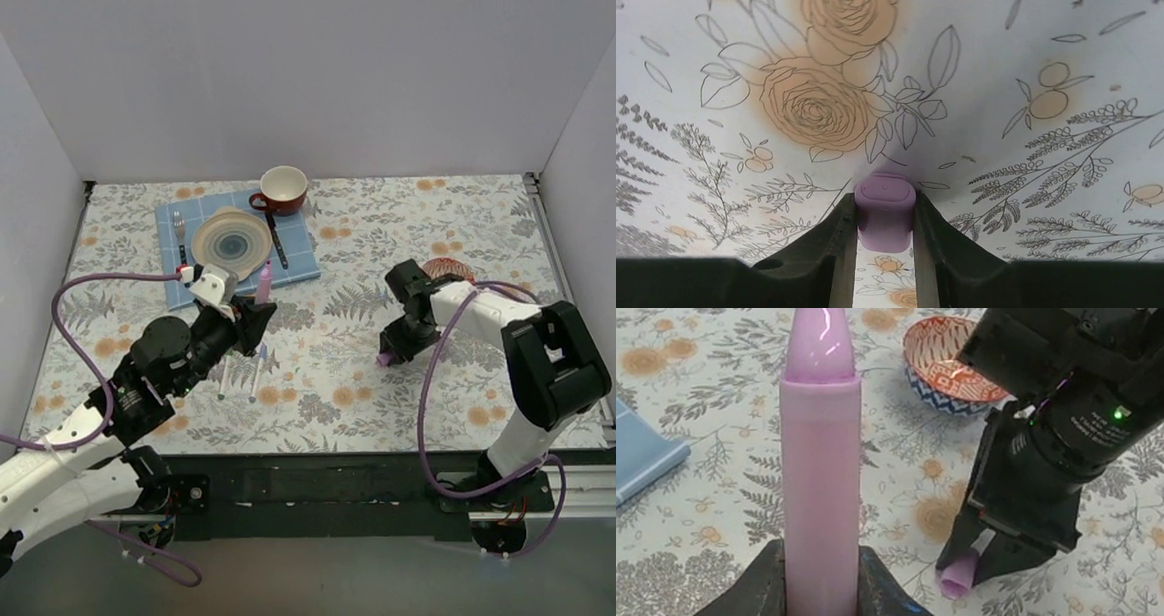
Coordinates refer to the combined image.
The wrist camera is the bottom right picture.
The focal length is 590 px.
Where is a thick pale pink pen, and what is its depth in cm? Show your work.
Location: (820, 482)
Opposite edges: (783, 487), (859, 487)
Apparent size = 859 - 783 = 76 px
Physical size ≈ 1.4 cm
Distance from the camera = focal length × physical size / apparent size = 590 × 1.4 / 76 = 10.9 cm
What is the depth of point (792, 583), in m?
0.115
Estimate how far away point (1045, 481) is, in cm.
38.4
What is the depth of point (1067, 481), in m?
0.375
